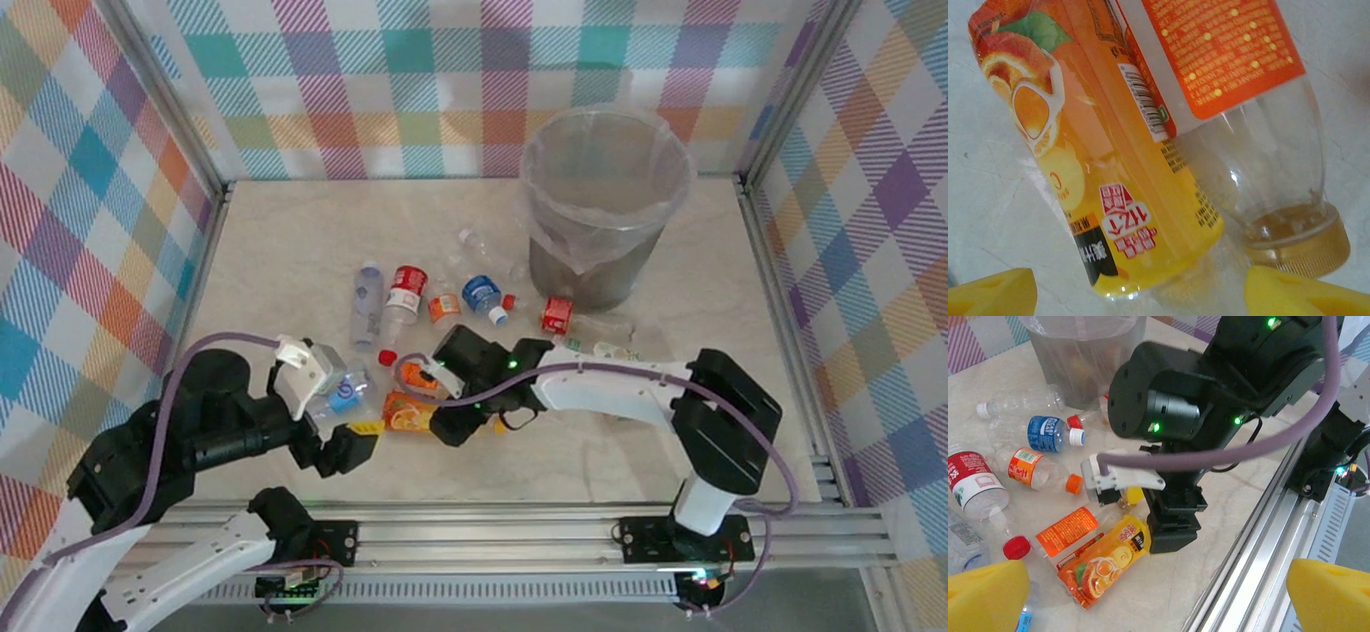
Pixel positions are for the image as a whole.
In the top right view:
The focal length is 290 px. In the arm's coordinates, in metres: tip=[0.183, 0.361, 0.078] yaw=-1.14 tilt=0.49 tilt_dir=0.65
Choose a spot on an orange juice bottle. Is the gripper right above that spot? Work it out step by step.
Orange juice bottle: at (1116, 167)
Going straight down, the gripper lands at: (1140, 278)
Gap right in the picture ≈ -0.009 m
Gap up in the picture ≈ 0.038 m
Picture right, in the arm's axes = (cos(yaw), sin(yaw)) = (cos(-1.14), sin(-1.14)) = (0.418, -0.909)
Picture up, in the arm's axes = (-sin(yaw), cos(yaw)) = (0.909, 0.418)
Move = gap right × picture right + gap up × picture up = -0.009 × (0.418, -0.909) + 0.038 × (0.909, 0.418) = (0.031, 0.024) m
Target = tip + move = (0.183, 0.361) + (0.031, 0.024) = (0.214, 0.385) m
Length of the move = √(0.031² + 0.024²) = 0.039 m
Lined up (within 0.02 m)? 0.039 ≥ 0.02, so no
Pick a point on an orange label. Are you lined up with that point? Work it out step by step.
Orange label: at (1225, 72)
Going straight down, the gripper lands at: (1140, 278)
Gap right in the picture ≈ 0.029 m
Gap up in the picture ≈ 0.068 m
Picture right, in the arm's axes = (cos(yaw), sin(yaw)) = (cos(-1.14), sin(-1.14)) = (0.418, -0.909)
Picture up, in the arm's axes = (-sin(yaw), cos(yaw)) = (0.909, 0.418)
Move = gap right × picture right + gap up × picture up = 0.029 × (0.418, -0.909) + 0.068 × (0.909, 0.418) = (0.074, 0.002) m
Target = tip + move = (0.183, 0.361) + (0.074, 0.002) = (0.257, 0.363) m
Length of the move = √(0.074² + 0.002²) = 0.074 m
Lined up (within 0.02 m)? 0.074 ≥ 0.02, so no
